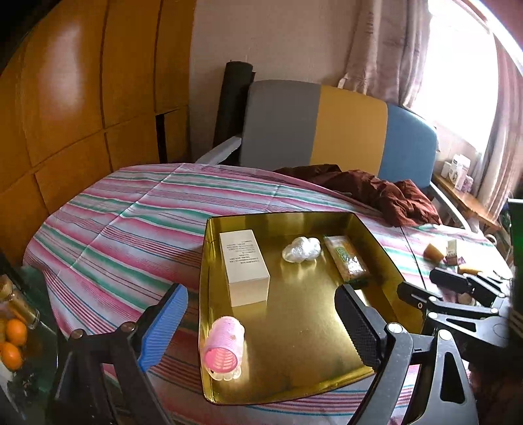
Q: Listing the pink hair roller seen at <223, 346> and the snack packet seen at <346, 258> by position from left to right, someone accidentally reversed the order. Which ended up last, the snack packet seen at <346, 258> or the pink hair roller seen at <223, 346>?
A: the pink hair roller
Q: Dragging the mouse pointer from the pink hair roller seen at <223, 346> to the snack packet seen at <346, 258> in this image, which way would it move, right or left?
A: right
